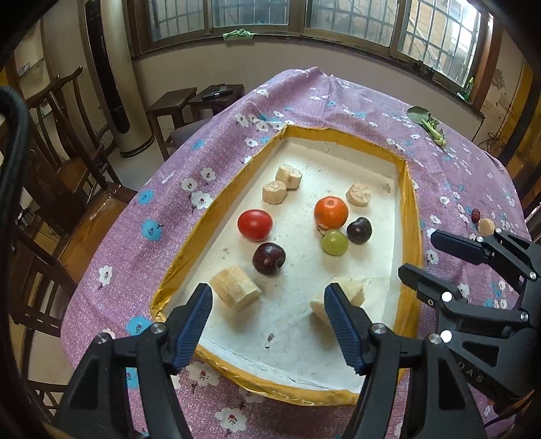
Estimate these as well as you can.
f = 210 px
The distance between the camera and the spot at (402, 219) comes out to 0.203 m.
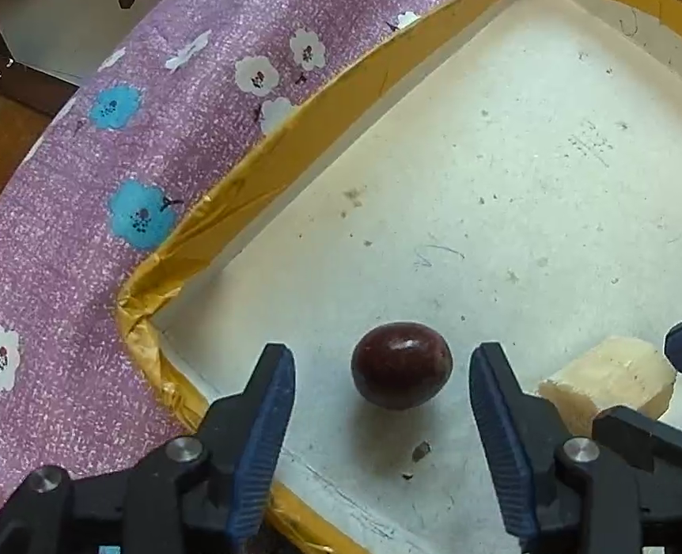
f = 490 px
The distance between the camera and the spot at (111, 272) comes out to 0.145 m.
